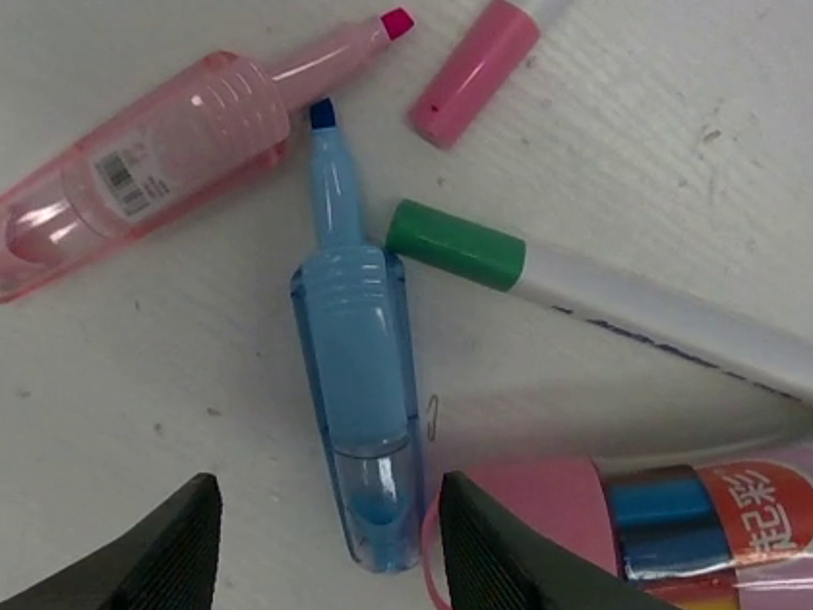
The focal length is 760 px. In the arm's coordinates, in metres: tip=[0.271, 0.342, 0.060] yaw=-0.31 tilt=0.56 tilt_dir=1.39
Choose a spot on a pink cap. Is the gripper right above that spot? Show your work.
Pink cap: at (500, 39)
Going straight down, the gripper lands at: (341, 413)
Error right in the image ≈ 0.033 m
Error up in the image ≈ 0.082 m
Image right, in the arm's axes = (cos(yaw), sin(yaw)) = (cos(-0.31), sin(-0.31)) = (0.952, -0.305)
Image up, in the arm's axes = (-sin(yaw), cos(yaw)) = (0.305, 0.952)
Move = error right × image right + error up × image up = 0.033 × (0.952, -0.305) + 0.082 × (0.305, 0.952) = (0.056, 0.068) m
Target = tip + move = (0.271, 0.342) + (0.056, 0.068) = (0.327, 0.410) m
Length of the move = √(0.056² + 0.068²) = 0.088 m
Lined up (within 0.02 m)? 0.088 ≥ 0.02, so no
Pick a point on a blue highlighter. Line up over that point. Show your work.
Blue highlighter: at (349, 291)
Going straight down, the gripper lands at: (341, 413)
Error right in the image ≈ 0.002 m
Error up in the image ≈ 0.029 m
Image right, in the arm's axes = (cos(yaw), sin(yaw)) = (cos(-0.31), sin(-0.31)) = (0.952, -0.305)
Image up, in the arm's axes = (-sin(yaw), cos(yaw)) = (0.305, 0.952)
Move = error right × image right + error up × image up = 0.002 × (0.952, -0.305) + 0.029 × (0.305, 0.952) = (0.011, 0.027) m
Target = tip + move = (0.271, 0.342) + (0.011, 0.027) = (0.282, 0.369) m
Length of the move = √(0.011² + 0.027²) = 0.029 m
Lined up before moving (within 0.02 m)? 0.029 ≥ 0.02, so no
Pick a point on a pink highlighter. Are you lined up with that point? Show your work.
Pink highlighter: at (211, 126)
Going straight down, the gripper lands at: (341, 413)
Error right in the image ≈ -0.027 m
Error up in the image ≈ 0.065 m
Image right, in the arm's axes = (cos(yaw), sin(yaw)) = (cos(-0.31), sin(-0.31)) = (0.952, -0.305)
Image up, in the arm's axes = (-sin(yaw), cos(yaw)) = (0.305, 0.952)
Move = error right × image right + error up × image up = -0.027 × (0.952, -0.305) + 0.065 × (0.305, 0.952) = (-0.006, 0.070) m
Target = tip + move = (0.271, 0.342) + (-0.006, 0.070) = (0.265, 0.412) m
Length of the move = √((-0.006)² + 0.070²) = 0.070 m
Lined up (within 0.02 m)? 0.070 ≥ 0.02, so no
